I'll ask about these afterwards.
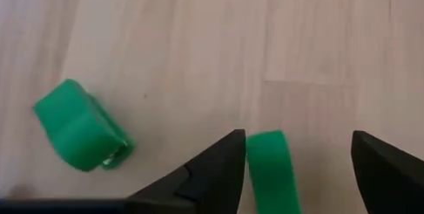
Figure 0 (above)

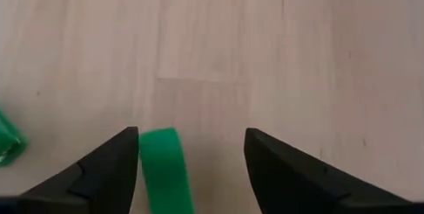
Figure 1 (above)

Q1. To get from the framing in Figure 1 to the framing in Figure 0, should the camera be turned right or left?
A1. left

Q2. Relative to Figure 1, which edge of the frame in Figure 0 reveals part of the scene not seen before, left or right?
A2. left

